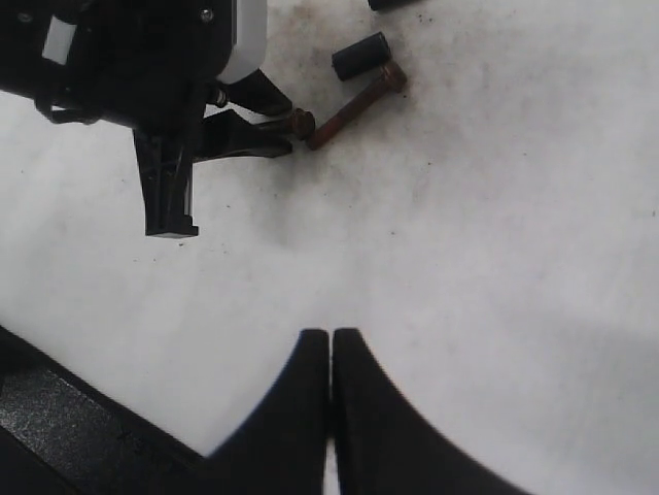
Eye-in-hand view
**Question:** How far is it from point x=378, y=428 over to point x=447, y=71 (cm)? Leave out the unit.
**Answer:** 26.0

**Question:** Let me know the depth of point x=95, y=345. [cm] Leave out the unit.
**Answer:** 38.8

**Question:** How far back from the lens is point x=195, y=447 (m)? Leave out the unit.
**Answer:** 0.339

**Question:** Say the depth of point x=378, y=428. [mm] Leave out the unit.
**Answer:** 76

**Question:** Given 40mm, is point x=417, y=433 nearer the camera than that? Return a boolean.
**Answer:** False

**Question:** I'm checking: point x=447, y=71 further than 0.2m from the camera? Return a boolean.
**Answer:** True

